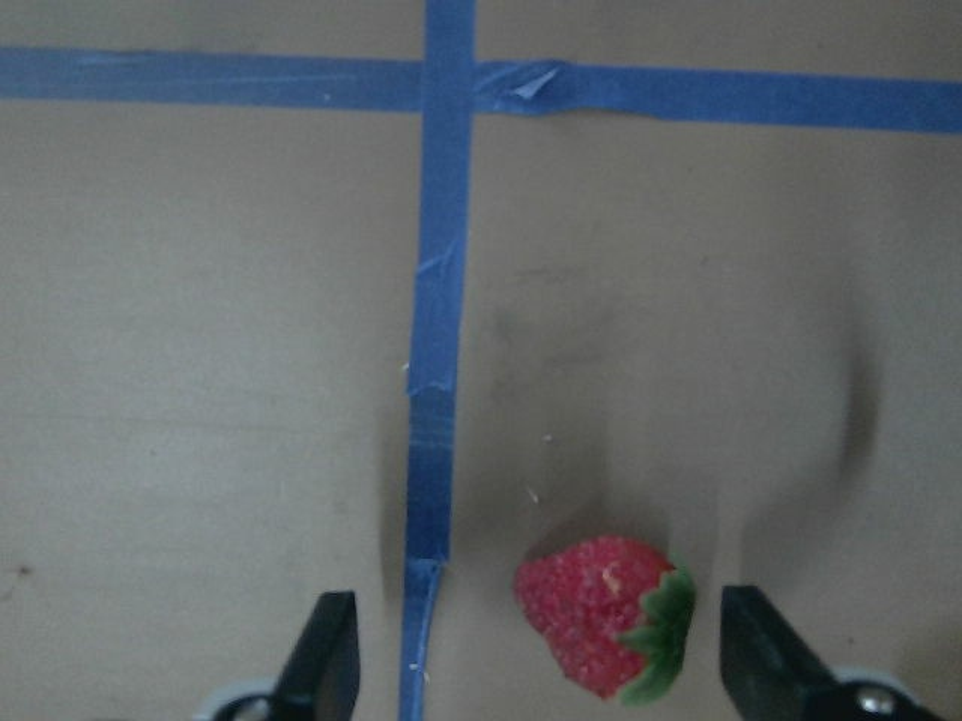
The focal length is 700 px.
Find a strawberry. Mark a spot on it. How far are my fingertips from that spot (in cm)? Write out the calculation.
Where the fingertips would meet: pixel (536, 613), depth ≈ 16.0 cm
Strawberry: pixel (609, 604), depth ≈ 13.7 cm
Forward = object depth − fingertip depth = 13.7 − 16.0 = -2.3 cm
Right of the fingertips ≈ 1.3 cm
Down from the fingertips ≈ -1.0 cm
Total distance = √(forward² + right² + down²) = √((-2.3)² + 1.3² + (-1.0)²) = 2.8 cm
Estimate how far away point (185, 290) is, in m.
0.149
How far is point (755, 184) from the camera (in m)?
0.143
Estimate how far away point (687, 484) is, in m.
0.155
